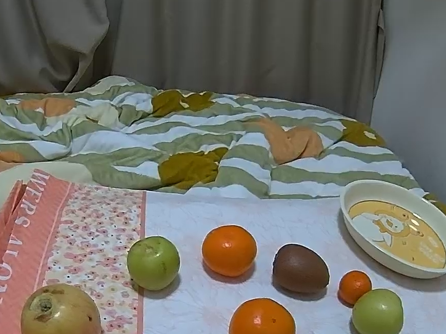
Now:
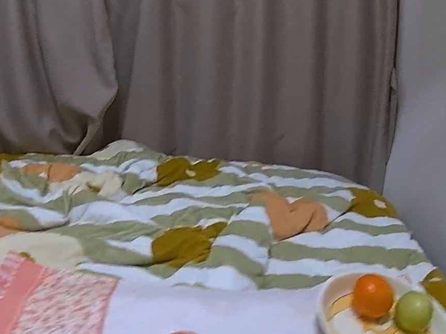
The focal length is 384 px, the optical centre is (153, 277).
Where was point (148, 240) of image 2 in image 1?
[155, 164]
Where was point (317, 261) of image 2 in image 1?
[317, 183]
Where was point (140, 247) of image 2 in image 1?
[147, 171]
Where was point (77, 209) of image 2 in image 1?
[78, 140]
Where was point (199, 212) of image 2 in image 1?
[200, 139]
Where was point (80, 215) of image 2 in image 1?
[81, 146]
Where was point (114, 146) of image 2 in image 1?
[106, 81]
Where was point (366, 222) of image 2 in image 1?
[359, 150]
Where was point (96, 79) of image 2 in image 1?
[87, 15]
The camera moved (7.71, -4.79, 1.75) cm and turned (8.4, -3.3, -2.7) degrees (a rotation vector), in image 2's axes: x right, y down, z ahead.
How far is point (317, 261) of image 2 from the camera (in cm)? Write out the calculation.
Match in image 1: (317, 183)
Lens distortion: too large to triangulate
Depth ≈ 88.5 cm
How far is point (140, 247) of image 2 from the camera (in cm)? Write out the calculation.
Match in image 1: (147, 171)
Lens distortion: small
Corrected for the turn = (147, 171) rotated by (-8.4, 3.3, 2.7) degrees = (173, 230)
Shift in x = 173 − 140 = 33 px
Pixels from centre = 173 − 153 = 20 px
Depth = (focal length × move right − pixels from centre × move ahead) ÷ shift = (384 × 7.71 − 20 × 1.75) ÷ 33 = (2960.64 − 35) ÷ 33 = 2925.64 ÷ 33 = 88.7 cm
